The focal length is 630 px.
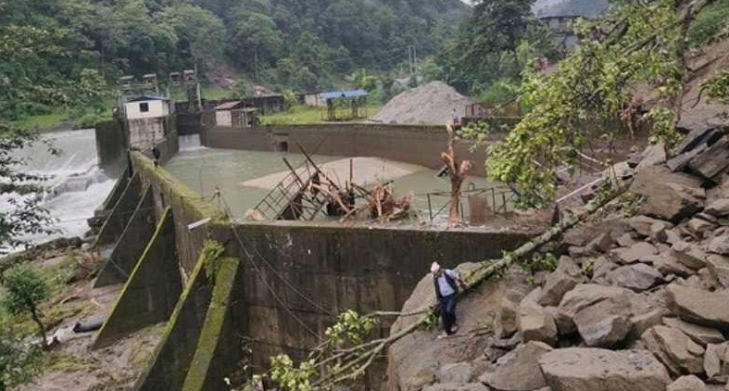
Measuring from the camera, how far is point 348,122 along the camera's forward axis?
35756mm

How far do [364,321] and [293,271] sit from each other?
134 inches

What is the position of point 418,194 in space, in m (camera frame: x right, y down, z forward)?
(1.86, -0.05, 21.74)

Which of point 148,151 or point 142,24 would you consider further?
point 142,24

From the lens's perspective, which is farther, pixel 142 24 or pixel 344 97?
pixel 142 24

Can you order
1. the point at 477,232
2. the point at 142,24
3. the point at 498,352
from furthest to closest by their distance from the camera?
1. the point at 142,24
2. the point at 477,232
3. the point at 498,352

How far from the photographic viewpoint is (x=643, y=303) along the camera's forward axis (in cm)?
536

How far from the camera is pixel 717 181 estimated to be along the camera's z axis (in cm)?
682

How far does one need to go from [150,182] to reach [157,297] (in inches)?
252

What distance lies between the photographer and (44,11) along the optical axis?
59.0 m

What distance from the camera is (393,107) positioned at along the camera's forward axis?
3925cm

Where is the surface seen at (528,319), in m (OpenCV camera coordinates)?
(1.45, 1.10, 5.58)

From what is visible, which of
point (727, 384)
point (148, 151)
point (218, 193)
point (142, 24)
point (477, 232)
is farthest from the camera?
point (142, 24)

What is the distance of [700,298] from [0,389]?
1125 centimetres

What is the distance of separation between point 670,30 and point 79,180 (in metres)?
29.7

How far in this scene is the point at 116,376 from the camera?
1333 centimetres

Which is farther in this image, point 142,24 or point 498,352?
point 142,24

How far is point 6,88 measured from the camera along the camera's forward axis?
11.0 metres

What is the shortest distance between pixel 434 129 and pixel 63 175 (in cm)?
2133

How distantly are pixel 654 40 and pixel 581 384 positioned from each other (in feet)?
19.5

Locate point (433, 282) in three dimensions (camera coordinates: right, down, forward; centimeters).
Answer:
(89, 112, 815)

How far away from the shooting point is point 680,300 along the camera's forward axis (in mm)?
4749

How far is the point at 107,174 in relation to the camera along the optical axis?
112ft
